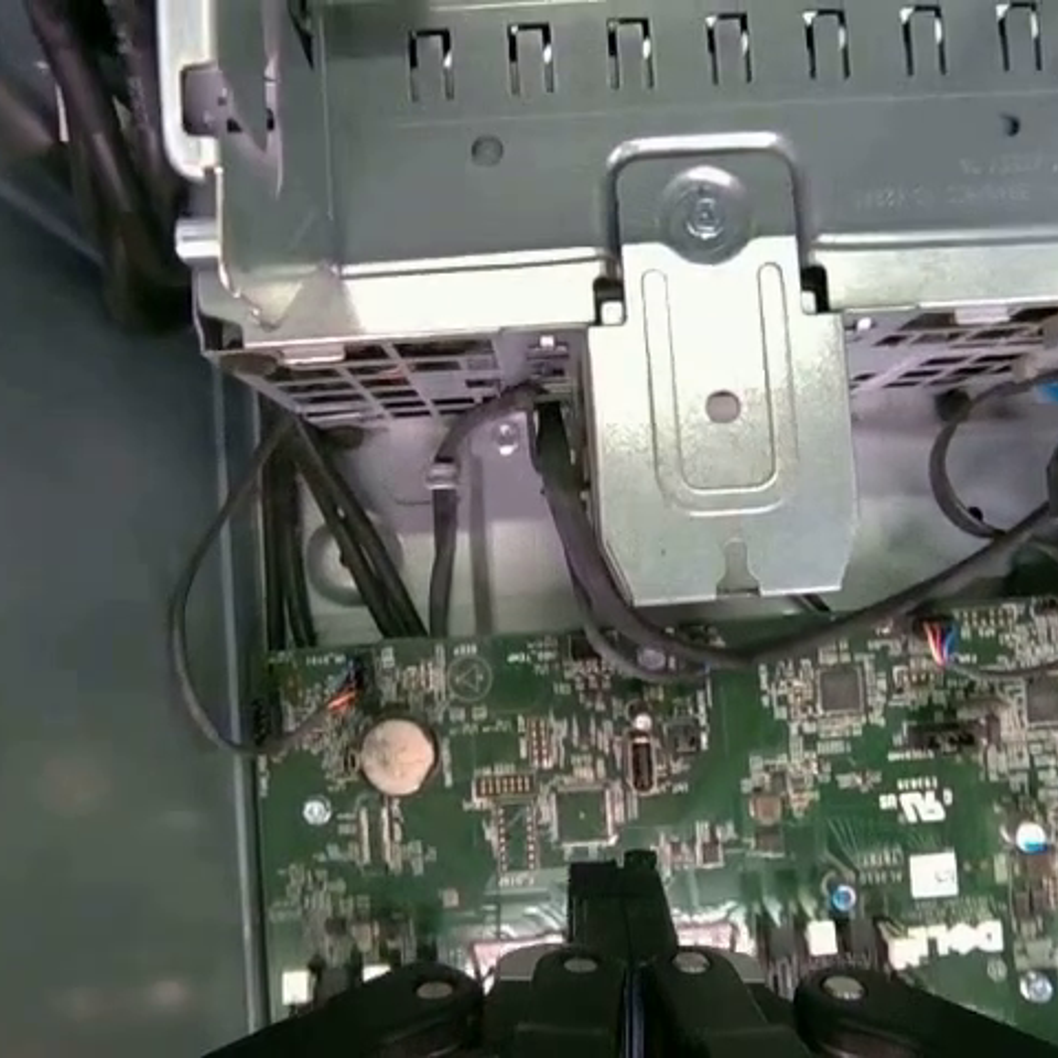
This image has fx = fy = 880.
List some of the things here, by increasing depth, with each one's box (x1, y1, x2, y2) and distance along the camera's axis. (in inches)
- black cable: [26, 0, 190, 289]; 5.4 in
- silver metal bracket: [586, 137, 855, 606]; 6.4 in
- black cable: [533, 406, 1049, 670]; 7.0 in
- black cable: [168, 419, 328, 758]; 8.6 in
- black cable: [298, 423, 428, 637]; 9.7 in
- black cable: [293, 441, 421, 639]; 9.9 in
- black cable: [428, 384, 542, 637]; 10.0 in
- black cable: [271, 443, 317, 648]; 10.1 in

